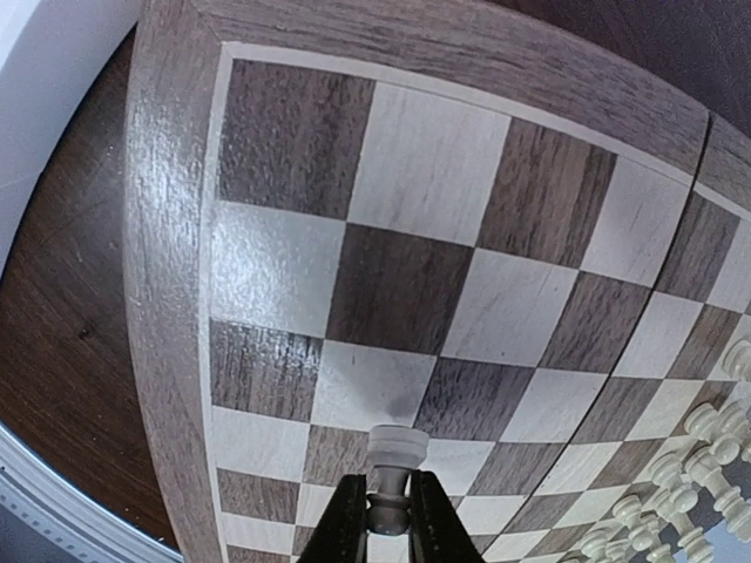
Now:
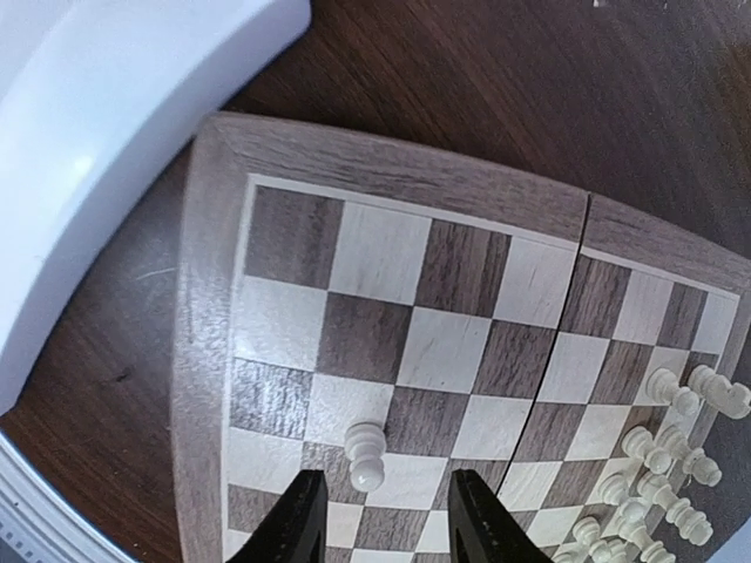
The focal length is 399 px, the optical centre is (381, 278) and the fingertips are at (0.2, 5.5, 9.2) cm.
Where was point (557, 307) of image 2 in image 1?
[658, 260]
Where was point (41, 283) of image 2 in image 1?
out of view
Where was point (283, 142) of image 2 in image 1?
out of view
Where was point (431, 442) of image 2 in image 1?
[477, 425]
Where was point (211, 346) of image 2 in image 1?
[176, 302]
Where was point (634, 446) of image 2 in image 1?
[699, 427]
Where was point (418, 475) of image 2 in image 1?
[456, 461]
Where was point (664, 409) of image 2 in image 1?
[732, 385]
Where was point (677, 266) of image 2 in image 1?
out of view
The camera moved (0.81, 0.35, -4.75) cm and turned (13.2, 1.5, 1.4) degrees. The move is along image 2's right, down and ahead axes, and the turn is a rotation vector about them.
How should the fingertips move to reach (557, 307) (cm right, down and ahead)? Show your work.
In image 1: (658, 260)
Lens distortion: too large to triangulate
Depth ≈ 14.1 cm
Right of the camera ≈ 6.7 cm
Down from the camera ≈ 1.1 cm
Offset = (right, down, depth) - fingertips = (6.7, 1.1, 14.1) - (0.2, 5.5, 9.2) = (6.5, -4.4, 4.9) cm
Is that point where the fingertips would close? no
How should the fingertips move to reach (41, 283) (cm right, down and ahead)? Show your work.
In image 1: out of view, so can't triangulate
Depth ≈ 11.0 cm
Right of the camera ≈ -12.6 cm
Down from the camera ≈ 0.2 cm
Offset = (right, down, depth) - fingertips = (-12.6, 0.2, 11.0) - (0.2, 5.5, 9.2) = (-12.8, -5.3, 1.8) cm
Is that point where the fingertips would close? no
